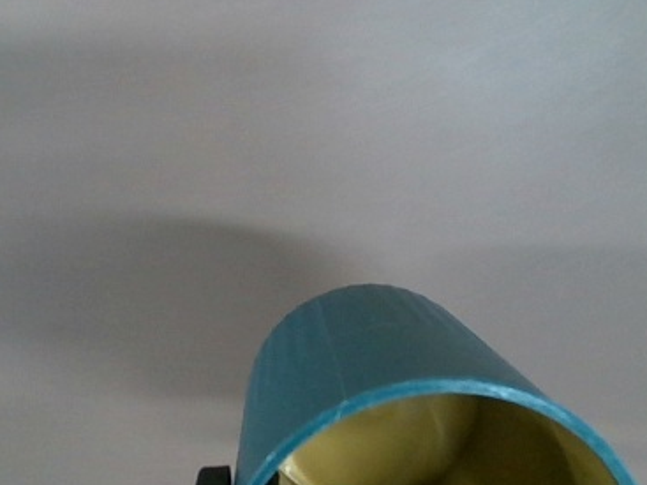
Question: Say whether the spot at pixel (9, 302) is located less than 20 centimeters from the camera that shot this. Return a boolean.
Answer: false

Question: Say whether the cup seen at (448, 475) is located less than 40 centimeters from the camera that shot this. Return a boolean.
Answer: true

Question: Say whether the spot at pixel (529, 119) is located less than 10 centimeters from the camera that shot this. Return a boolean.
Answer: false

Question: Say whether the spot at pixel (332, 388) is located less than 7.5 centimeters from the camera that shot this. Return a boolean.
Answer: false

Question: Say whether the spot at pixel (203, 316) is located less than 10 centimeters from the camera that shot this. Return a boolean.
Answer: false

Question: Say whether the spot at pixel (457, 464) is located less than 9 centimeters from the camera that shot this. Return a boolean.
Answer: false

